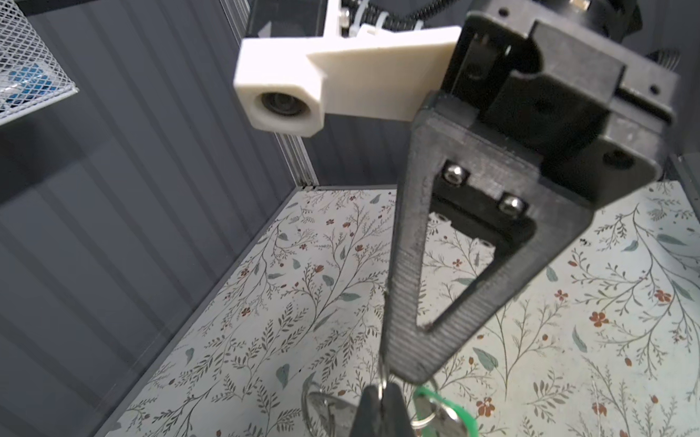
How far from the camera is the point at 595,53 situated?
0.295ft

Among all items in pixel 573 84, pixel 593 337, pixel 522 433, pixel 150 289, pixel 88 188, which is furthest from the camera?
pixel 150 289

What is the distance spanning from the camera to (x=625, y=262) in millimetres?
423

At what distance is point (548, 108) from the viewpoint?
0.323ft

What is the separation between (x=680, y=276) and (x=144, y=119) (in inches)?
29.42

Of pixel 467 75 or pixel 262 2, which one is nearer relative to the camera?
pixel 467 75

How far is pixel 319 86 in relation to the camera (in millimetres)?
135

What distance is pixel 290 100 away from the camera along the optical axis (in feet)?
0.465

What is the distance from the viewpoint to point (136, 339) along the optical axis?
0.564 meters

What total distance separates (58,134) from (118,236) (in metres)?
0.142

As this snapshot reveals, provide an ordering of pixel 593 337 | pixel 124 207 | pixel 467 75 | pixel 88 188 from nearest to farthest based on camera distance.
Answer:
1. pixel 467 75
2. pixel 593 337
3. pixel 88 188
4. pixel 124 207

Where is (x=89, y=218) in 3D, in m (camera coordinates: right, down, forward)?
(-0.344, -0.001, 0.503)

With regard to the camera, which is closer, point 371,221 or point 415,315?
point 415,315

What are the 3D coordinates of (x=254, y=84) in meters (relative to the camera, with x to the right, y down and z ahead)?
(-0.034, -0.046, 0.131)

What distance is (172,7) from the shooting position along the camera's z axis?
1.928 ft

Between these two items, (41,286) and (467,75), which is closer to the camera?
(467,75)

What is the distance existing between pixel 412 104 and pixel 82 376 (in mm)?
571

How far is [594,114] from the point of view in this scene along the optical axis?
3.61 inches

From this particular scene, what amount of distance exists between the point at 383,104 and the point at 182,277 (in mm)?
577

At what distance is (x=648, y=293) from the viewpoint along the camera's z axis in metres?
0.385

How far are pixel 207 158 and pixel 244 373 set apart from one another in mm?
356

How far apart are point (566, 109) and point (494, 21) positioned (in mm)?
31

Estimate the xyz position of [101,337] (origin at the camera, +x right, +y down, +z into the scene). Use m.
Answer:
(-0.337, 0.151, 0.523)
